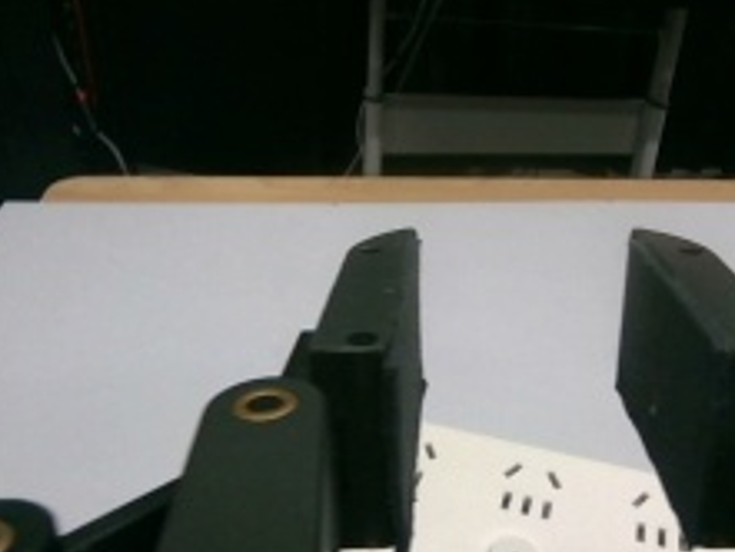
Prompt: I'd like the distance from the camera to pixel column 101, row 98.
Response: about 78.8 inches

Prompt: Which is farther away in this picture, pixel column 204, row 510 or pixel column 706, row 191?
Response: pixel column 706, row 191

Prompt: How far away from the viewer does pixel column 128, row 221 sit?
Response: about 19.0 inches

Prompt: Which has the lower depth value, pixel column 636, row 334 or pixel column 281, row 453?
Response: pixel column 281, row 453

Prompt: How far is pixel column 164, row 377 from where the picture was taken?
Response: about 13.1 inches

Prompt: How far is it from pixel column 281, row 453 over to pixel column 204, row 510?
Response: about 0.4 inches

